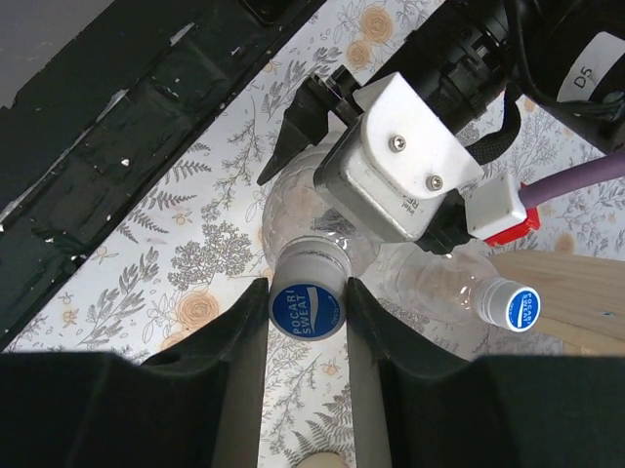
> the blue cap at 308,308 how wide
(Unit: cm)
about 2.6 cm
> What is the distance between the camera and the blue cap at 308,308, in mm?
about 136 mm
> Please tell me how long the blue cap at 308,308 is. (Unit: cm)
about 3.9 cm
